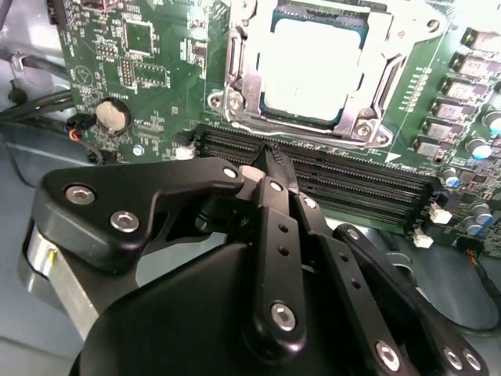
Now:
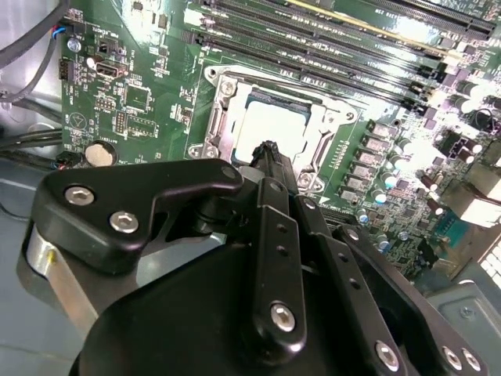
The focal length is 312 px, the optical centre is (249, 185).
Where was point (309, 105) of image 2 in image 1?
[366, 15]
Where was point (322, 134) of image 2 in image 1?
[387, 60]
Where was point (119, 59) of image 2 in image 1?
out of view
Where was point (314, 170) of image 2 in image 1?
[376, 115]
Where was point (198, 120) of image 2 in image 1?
[214, 58]
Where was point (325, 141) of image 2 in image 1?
[392, 70]
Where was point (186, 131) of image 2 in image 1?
[202, 76]
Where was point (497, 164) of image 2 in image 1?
out of view
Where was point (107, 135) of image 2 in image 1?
[116, 89]
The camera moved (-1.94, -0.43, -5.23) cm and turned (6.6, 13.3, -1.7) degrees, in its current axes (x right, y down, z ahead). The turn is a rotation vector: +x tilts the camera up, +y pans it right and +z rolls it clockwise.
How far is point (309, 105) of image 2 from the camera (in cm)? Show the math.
Match in image 1: (366, 15)
Lens distortion: small
Corrected for the turn = (366, 15) rotated by (-6.6, -13.3, 1.7) degrees = (289, 69)
Parallax in y = 69 - 105 = -36 px
Pixels from centre = 69 - 185 = -116 px
Depth = (focal length × move down - pixels from centre × move ahead) / parallax = (312 × (-0.43) - (-116) × (-5.23)) / (-36) = (-134.16 - 606.68) / (-36) = -740.84 / (-36) = 20.6 cm
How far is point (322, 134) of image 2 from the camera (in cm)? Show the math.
Match in image 1: (387, 60)
Lens distortion: small
Corrected for the turn = (387, 60) rotated by (-6.6, -13.3, 1.7) degrees = (307, 110)
Parallax in y = 110 - 134 = -24 px
Pixels from centre = 110 - 185 = -75 px
Depth = (focal length × move down - pixels from centre × move ahead) / parallax = (312 × (-0.43) - (-75) × (-5.23)) / (-24) = (-134.16 - 392.25) / (-24) = -526.41 / (-24) = 21.9 cm
